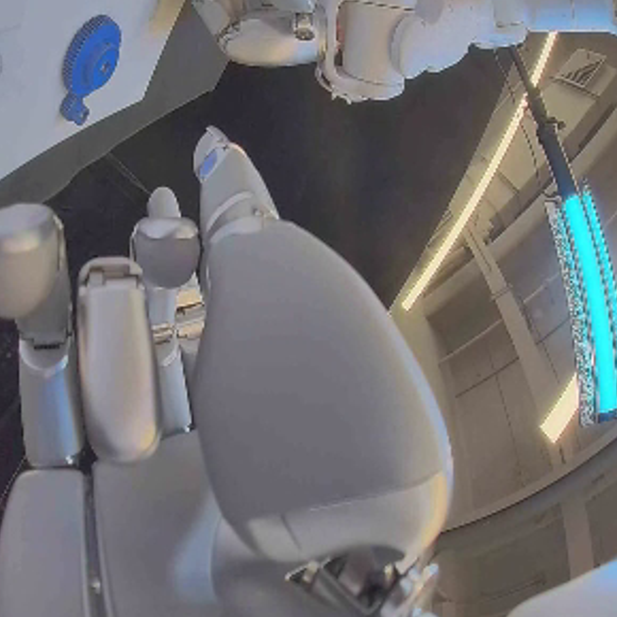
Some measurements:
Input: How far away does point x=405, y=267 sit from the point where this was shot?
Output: About 135.9 centimeters.
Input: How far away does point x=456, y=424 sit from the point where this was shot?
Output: About 279.9 centimeters.
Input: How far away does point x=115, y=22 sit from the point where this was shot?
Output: About 14.7 centimeters.
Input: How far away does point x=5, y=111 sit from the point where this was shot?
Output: About 9.8 centimeters.
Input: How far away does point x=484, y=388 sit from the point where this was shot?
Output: About 274.4 centimeters.
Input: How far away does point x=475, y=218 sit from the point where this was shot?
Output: About 313.6 centimeters.
